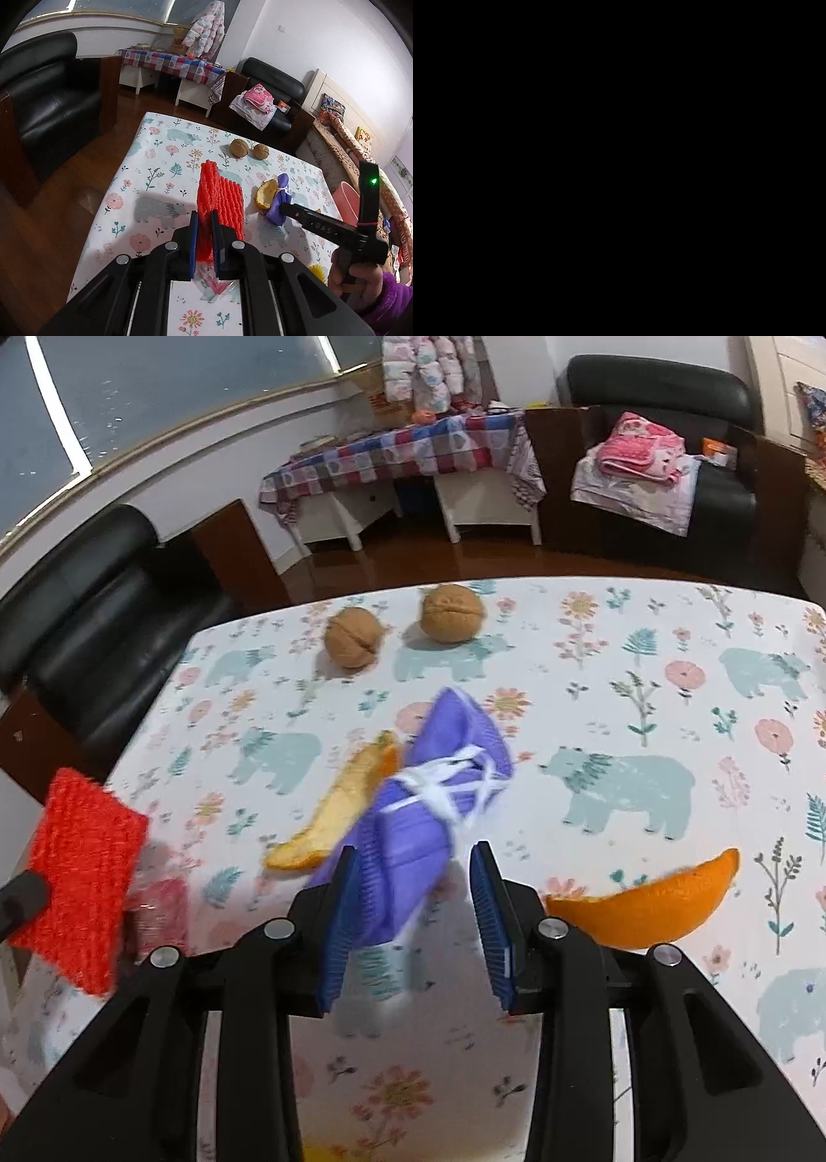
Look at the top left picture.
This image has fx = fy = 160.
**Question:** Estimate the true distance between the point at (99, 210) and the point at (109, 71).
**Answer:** I'd say 36.0 in.

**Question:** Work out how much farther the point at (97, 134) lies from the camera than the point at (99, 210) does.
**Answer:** Roughly 28.0 in farther from the camera.

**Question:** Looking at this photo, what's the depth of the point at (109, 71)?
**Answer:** Close to 25.4 in.

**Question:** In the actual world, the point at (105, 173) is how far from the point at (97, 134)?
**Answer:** Roughly 12.9 in in a straight line.

